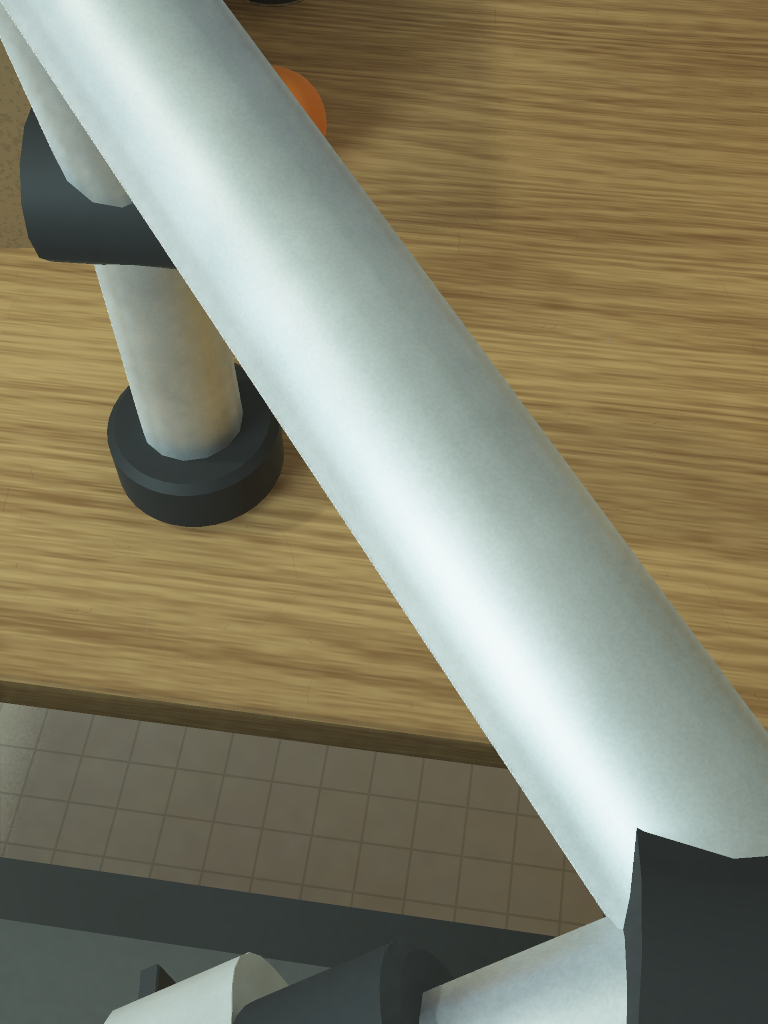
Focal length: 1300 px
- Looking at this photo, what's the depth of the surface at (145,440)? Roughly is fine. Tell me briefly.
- The depth is 61 cm.
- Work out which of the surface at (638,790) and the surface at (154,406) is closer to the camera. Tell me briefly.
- The nearer one is the surface at (638,790).
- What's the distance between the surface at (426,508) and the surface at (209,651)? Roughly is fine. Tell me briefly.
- Roughly 34 cm in a straight line.
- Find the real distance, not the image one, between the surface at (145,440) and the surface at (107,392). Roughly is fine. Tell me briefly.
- About 7 cm.
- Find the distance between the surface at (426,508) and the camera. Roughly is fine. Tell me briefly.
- The camera is 27 cm from the surface at (426,508).
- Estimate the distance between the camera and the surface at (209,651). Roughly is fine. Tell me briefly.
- The surface at (209,651) sits about 59 cm away.
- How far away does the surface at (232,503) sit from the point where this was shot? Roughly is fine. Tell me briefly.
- The camera is 62 cm from the surface at (232,503).
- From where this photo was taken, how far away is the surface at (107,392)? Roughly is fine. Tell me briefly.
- About 68 cm from the camera.
